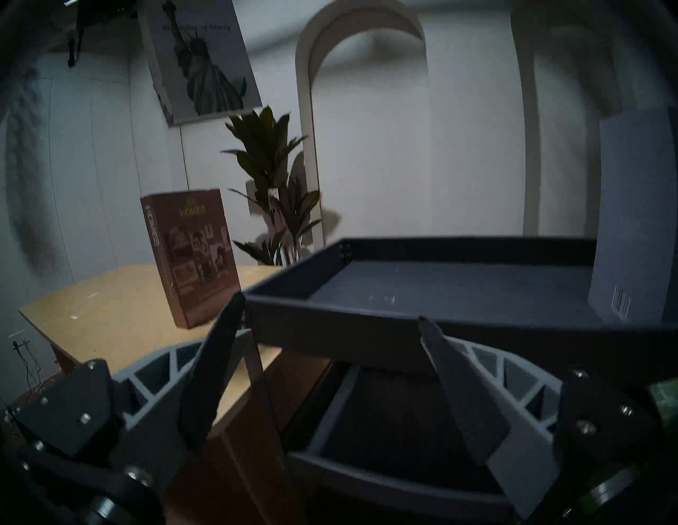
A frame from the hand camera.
**Find out if the point at column 255, row 208 is farther than 3.4 feet from the camera
Yes or no?**
yes

**how far away is the point at column 366, row 9 from the camera in this shot
Measure in feet.**
4.6 feet

**For the point at column 123, row 366 and the point at column 274, row 19, which is farther from the camera?**
the point at column 274, row 19

**The point at column 290, row 201 is how far from the camera (feet)?**
5.5 feet

**How much distance lies between the point at column 316, row 456 and the point at column 290, row 201, point to point (feet)?**
5.0 feet

**Which is closer to where the photo was taken from, the point at column 316, row 456 or the point at column 429, row 368?**
the point at column 429, row 368

**The point at column 274, row 19 to the point at column 429, row 368, how far (feet)?**
7.0 feet

